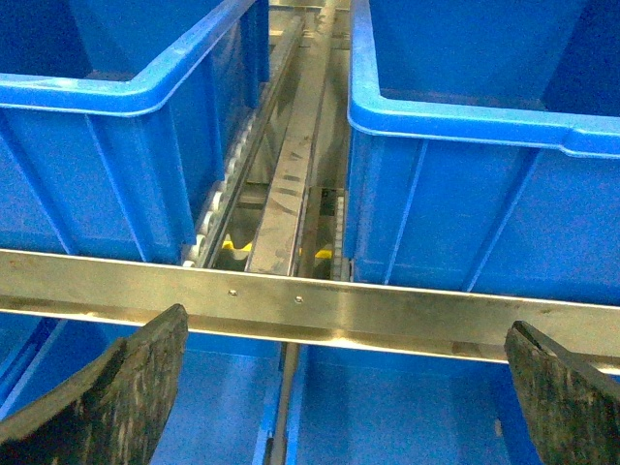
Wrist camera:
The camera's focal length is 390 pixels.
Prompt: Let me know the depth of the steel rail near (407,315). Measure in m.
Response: I'd say 0.307 meters.

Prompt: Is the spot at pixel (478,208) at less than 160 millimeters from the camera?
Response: no

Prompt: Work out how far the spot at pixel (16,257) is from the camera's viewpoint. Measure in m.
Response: It's roughly 0.321 meters from the lens.

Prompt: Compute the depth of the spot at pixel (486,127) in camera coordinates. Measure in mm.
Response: Maybe 208 millimeters.

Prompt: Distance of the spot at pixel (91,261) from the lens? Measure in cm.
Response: Depth: 32.0 centimeters.

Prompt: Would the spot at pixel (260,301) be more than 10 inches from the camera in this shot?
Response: yes

